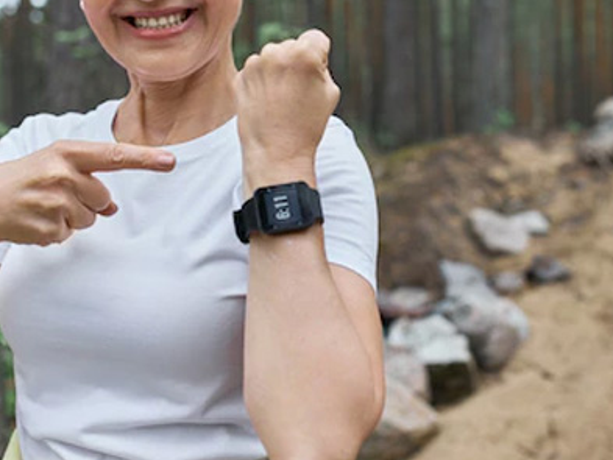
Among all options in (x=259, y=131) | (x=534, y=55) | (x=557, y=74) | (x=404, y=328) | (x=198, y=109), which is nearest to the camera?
(x=259, y=131)

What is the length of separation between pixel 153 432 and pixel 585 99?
20.0 m

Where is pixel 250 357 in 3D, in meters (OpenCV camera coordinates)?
(-0.08, 0.17, 1.18)

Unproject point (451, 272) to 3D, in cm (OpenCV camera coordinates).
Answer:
(117, 34, 697)

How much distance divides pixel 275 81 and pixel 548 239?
7.26 meters

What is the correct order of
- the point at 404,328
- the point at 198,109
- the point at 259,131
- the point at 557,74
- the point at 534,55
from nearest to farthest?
the point at 259,131, the point at 198,109, the point at 404,328, the point at 557,74, the point at 534,55

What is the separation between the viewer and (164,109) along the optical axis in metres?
1.49

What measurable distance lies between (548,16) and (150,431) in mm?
34633

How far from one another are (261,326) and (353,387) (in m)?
0.15

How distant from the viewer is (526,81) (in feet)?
97.6

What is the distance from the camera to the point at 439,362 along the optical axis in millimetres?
5614

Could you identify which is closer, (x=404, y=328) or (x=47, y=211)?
(x=47, y=211)

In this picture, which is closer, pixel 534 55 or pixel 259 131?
pixel 259 131

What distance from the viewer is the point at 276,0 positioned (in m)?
21.5

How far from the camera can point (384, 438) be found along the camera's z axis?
4.97 meters

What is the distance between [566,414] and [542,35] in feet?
102

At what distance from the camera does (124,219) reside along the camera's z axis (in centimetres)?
135

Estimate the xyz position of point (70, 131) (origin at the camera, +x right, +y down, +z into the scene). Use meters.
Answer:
(-0.43, -0.18, 1.55)

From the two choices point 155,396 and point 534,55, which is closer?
point 155,396

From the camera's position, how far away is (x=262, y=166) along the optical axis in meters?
1.19

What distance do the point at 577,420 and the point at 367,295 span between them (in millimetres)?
4613

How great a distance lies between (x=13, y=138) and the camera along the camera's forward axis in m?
1.55

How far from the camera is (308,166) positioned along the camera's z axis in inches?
47.4
